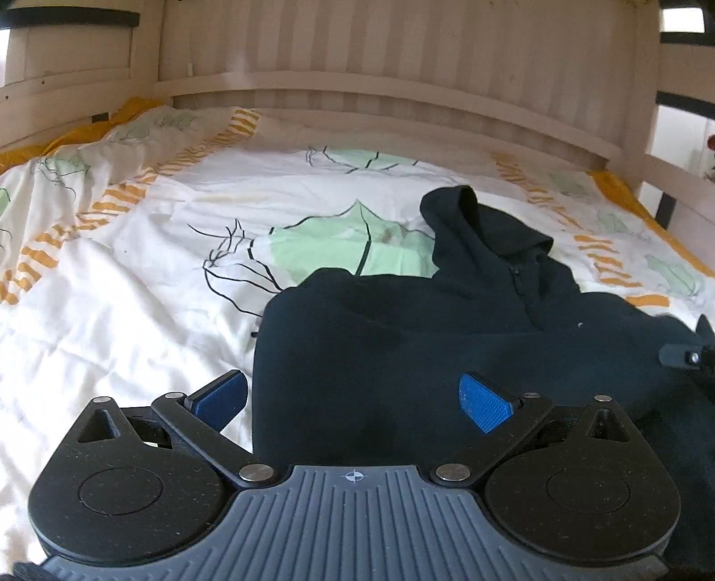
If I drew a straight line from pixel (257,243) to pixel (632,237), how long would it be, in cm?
Around 83.1 centimeters.
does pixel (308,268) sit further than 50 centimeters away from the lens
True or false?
False
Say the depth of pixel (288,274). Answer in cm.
Depth: 32.3 centimeters.
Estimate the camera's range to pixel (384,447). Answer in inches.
Approximately 6.8 inches.
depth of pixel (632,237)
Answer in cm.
59.2 centimeters, roughly.
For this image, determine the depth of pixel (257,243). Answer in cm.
Maybe 36.6 centimeters.
